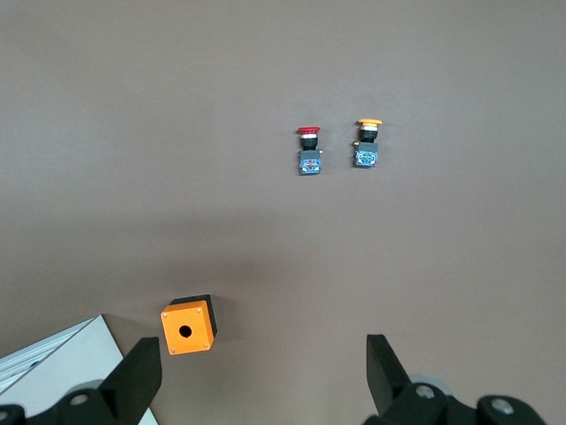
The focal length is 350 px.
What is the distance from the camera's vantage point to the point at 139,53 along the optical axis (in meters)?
0.592

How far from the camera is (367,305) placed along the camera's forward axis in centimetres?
63.9

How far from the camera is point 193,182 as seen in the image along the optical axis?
61.9 centimetres

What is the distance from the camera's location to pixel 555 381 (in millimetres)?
647

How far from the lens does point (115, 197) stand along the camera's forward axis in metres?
0.626

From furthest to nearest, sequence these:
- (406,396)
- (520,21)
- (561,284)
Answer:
1. (561,284)
2. (520,21)
3. (406,396)

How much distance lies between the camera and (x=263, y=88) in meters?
0.593

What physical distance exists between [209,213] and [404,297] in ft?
1.260

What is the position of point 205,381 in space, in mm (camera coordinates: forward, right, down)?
(669, -150, 324)

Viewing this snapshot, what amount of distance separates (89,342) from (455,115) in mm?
729

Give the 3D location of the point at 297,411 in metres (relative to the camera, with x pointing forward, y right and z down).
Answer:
(0.673, 0.028, 0.387)

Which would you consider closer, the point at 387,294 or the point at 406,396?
the point at 406,396

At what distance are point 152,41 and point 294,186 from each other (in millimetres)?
342

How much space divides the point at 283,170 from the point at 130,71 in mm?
311

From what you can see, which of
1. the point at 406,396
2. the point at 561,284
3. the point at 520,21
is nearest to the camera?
the point at 406,396

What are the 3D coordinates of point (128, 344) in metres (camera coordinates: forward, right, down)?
(0.663, -0.294, 0.252)

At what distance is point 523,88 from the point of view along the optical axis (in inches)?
22.79

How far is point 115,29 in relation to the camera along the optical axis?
0.588 meters

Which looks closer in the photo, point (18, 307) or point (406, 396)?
point (406, 396)

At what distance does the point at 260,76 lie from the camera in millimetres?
591

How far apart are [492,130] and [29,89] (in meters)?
0.798

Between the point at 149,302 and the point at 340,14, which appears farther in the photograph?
the point at 149,302

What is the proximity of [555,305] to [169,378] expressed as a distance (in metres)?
0.732
